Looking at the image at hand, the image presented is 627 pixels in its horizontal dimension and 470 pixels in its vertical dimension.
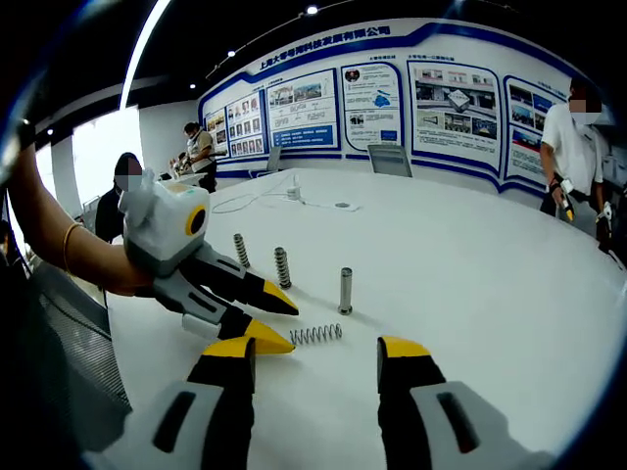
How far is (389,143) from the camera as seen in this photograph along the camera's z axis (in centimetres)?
191.9

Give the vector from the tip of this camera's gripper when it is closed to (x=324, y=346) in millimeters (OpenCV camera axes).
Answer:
(3, 42, 62)

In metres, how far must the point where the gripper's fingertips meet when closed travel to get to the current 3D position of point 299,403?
0.07

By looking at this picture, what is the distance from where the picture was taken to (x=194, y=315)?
129mm

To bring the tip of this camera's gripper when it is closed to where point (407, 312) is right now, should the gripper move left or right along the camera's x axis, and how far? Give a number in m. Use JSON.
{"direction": "right", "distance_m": 0.101}

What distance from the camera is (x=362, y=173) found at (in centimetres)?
103.6

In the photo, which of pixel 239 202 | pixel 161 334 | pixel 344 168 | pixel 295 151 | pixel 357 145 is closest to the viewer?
pixel 161 334

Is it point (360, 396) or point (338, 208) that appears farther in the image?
point (338, 208)

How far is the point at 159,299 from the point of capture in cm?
12.6

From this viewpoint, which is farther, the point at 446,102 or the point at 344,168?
the point at 344,168

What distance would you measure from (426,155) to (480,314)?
2.05 m

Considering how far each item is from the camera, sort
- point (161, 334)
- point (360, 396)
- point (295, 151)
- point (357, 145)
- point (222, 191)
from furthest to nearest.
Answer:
point (295, 151)
point (357, 145)
point (222, 191)
point (161, 334)
point (360, 396)

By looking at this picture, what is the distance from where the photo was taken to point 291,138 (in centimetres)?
259.2

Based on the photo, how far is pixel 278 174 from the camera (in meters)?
1.16

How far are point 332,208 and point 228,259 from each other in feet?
1.28

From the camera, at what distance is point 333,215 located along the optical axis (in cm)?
50.2

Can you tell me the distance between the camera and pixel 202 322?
12.8 cm

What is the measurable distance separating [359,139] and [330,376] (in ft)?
7.78

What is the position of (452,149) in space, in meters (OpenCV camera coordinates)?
(1.323, -0.915, 1.554)

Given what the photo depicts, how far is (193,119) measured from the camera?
11.659ft

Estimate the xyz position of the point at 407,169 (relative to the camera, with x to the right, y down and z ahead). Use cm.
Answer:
(75.4, -61.0, 153.9)

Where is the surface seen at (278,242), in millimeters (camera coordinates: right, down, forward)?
(-75, 0, 395)

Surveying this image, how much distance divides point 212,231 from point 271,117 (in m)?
2.83

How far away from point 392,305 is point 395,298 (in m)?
0.01

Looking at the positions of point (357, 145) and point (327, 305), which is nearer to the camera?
point (327, 305)

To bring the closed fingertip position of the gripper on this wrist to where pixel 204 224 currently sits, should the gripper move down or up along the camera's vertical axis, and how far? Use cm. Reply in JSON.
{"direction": "up", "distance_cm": 7.8}

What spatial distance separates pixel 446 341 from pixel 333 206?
18.14 inches
